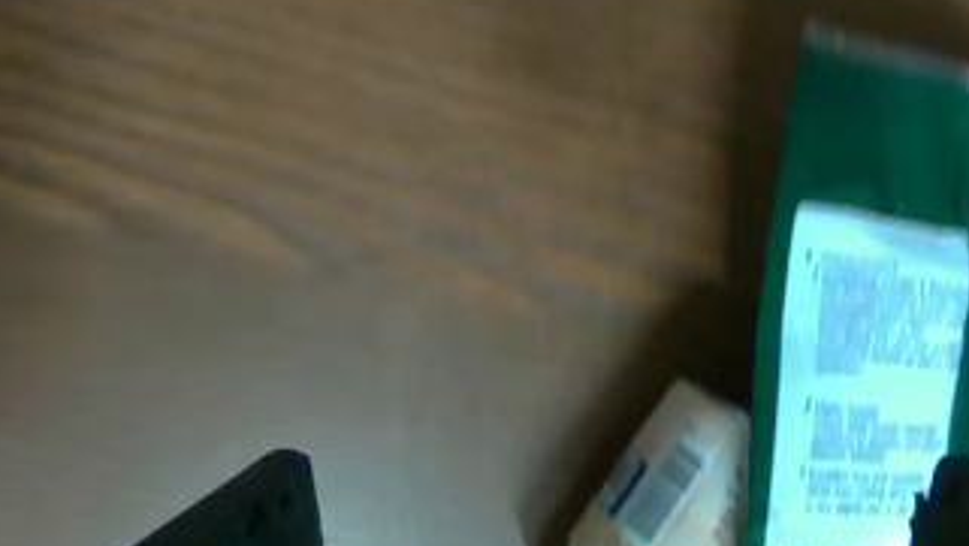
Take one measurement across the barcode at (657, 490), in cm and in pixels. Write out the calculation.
Real size ≈ 2.6 cm
Endpoints: (630, 532), (687, 446)
Apparent size = √((687 − 630)² + (532 − 446)²) = 103 px
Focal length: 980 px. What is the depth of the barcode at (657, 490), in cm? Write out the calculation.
Depth = focal length × real size ÷ apparent size = 980 × 2.6 ÷ 103 = 24.7 cm
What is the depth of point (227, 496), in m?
0.082
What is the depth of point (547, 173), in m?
0.313
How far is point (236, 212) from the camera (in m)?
0.299
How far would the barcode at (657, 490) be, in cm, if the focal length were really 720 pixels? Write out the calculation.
Depth = focal length × real size ÷ apparent size = 720 × 2.6 ÷ 103 = 18.2 cm
